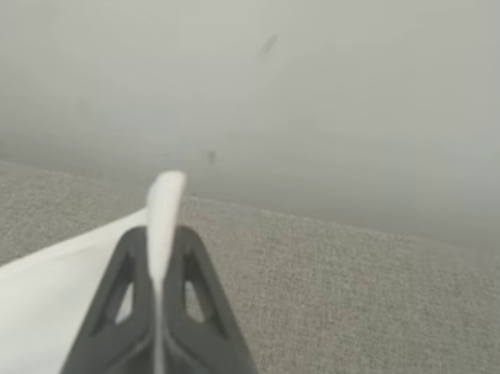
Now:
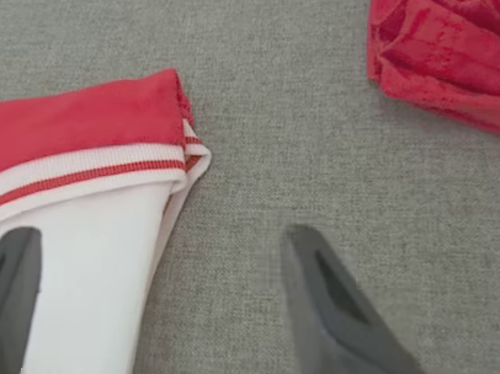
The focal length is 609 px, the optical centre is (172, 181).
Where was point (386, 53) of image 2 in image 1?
out of view
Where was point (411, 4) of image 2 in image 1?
out of view
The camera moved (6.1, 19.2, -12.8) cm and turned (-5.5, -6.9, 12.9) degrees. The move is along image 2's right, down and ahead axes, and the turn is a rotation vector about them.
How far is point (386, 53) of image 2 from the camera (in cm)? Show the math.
Match in image 1: out of view, so can't triangulate
Estimated depth ≈ 18.4 cm
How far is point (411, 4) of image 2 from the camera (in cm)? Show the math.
Match in image 1: out of view, so can't triangulate
Estimated depth ≈ 17.8 cm
